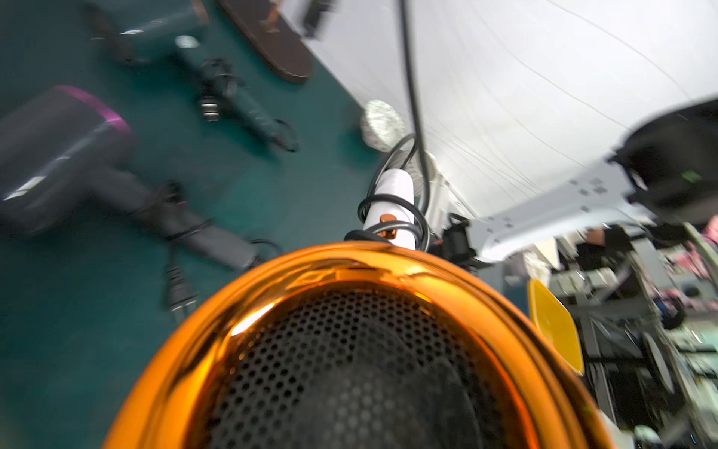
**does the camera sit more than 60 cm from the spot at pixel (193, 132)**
No.

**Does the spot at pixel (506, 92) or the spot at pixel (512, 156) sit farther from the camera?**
Probably the spot at pixel (512, 156).

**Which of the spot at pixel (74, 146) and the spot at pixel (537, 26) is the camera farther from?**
The spot at pixel (537, 26) lies farther out.

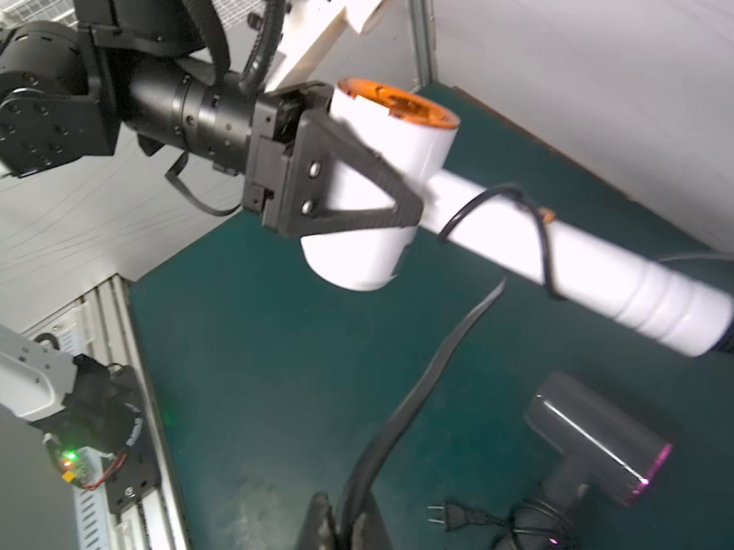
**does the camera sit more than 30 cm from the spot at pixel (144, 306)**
Yes.

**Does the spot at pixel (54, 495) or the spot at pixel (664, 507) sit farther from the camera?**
Probably the spot at pixel (54, 495).

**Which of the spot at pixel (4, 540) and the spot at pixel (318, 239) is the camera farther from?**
The spot at pixel (4, 540) lies farther out.

